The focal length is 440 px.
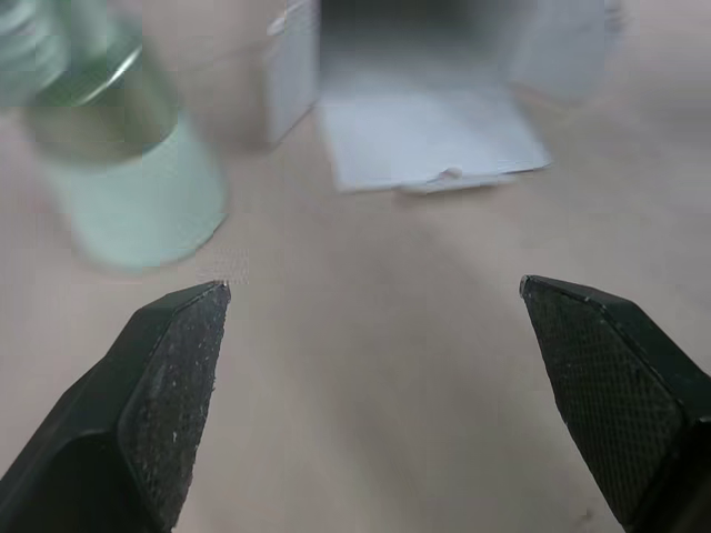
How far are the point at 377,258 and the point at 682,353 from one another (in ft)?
0.571

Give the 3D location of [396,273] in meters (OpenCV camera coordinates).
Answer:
(0.020, 0.004, 0.228)

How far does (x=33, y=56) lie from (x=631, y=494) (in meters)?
0.195

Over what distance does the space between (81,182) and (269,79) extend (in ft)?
0.357

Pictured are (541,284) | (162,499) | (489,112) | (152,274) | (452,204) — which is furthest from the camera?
(489,112)

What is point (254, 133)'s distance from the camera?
0.914ft

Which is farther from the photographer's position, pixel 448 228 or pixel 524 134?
pixel 524 134

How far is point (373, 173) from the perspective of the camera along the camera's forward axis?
26.7cm

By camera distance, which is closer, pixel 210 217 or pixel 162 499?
pixel 162 499

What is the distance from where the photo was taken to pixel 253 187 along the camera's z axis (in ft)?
0.837

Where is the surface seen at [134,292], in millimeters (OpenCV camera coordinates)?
(-108, 13, 211)

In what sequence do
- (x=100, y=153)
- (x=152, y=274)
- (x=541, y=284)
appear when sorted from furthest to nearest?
1. (x=152, y=274)
2. (x=100, y=153)
3. (x=541, y=284)

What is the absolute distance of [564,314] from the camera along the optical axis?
0.276 ft

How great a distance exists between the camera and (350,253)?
234 millimetres

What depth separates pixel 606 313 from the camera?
0.073 meters

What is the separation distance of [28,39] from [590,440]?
187mm

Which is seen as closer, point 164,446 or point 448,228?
point 164,446

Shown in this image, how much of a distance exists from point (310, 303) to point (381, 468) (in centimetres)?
8.2

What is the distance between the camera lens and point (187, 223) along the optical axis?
21.9 centimetres

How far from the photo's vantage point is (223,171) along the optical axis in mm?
260

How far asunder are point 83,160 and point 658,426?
0.200 m

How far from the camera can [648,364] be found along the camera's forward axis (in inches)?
2.47

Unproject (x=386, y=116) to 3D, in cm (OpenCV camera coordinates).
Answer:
(2.0, -10.3, 29.9)
